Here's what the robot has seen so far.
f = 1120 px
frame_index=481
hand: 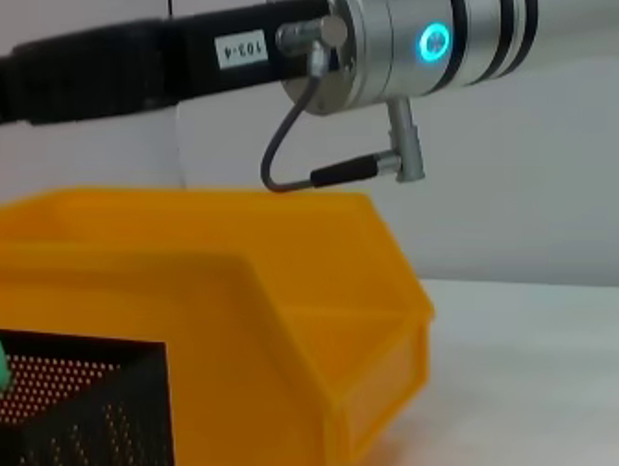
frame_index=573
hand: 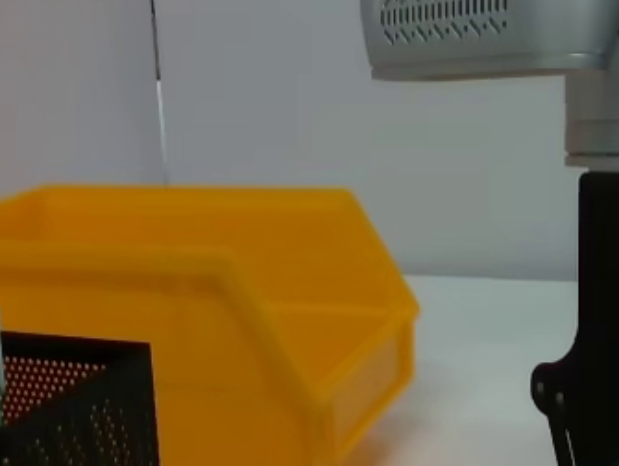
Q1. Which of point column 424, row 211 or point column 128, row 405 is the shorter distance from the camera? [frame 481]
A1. Point column 128, row 405.

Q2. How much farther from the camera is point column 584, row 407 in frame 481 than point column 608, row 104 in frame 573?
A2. 24.8 centimetres.

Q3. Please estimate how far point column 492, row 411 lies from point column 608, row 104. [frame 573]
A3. 27.9 centimetres.

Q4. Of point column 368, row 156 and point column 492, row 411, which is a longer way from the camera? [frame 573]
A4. Point column 368, row 156.

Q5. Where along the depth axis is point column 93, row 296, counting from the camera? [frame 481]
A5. 48.2 centimetres.

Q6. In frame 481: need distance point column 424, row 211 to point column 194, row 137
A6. 20.0 centimetres.

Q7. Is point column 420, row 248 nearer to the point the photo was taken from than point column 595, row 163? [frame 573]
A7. No.

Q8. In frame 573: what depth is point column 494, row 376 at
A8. 64.5 centimetres.

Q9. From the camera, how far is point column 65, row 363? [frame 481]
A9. 38.6 centimetres.

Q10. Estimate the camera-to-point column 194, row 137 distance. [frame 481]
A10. 93.4 centimetres.

